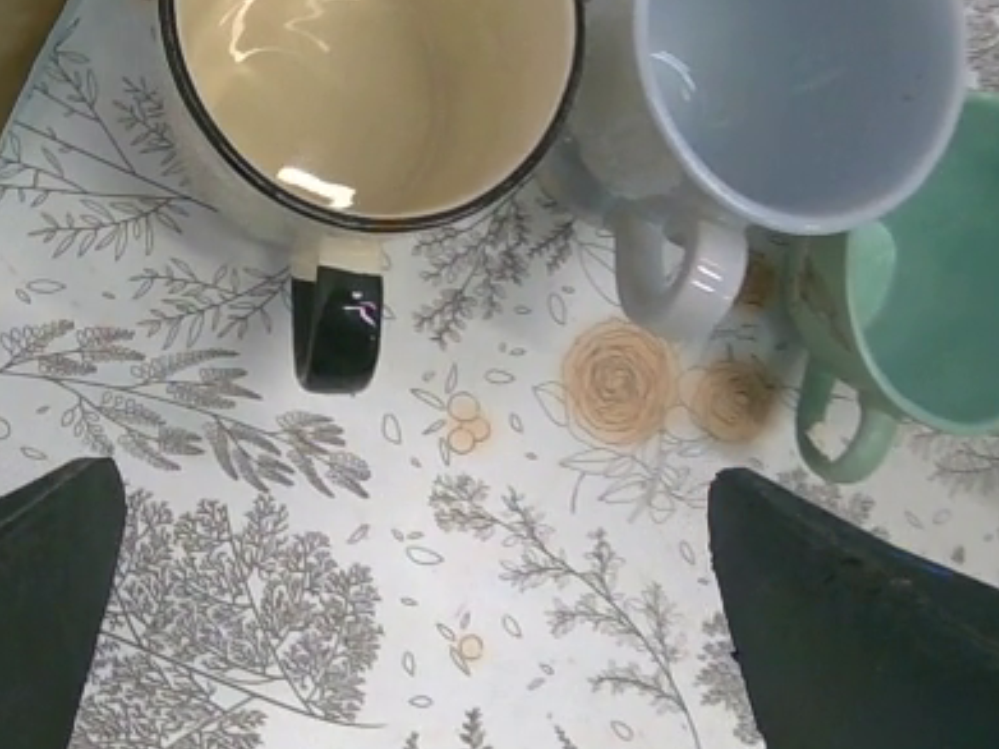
Q1. If the cream mug at column 371, row 1 and the white mug at column 775, row 57 swapped places, which way would the cream mug at column 371, row 1 have to move across the image, right or left?
A1. right

Q2. To push the cream mug at column 371, row 1 away from the white mug at column 775, row 57, should I put my hand on the right or left side of the cream mug at column 371, row 1, as seen from the camera?
A2. right

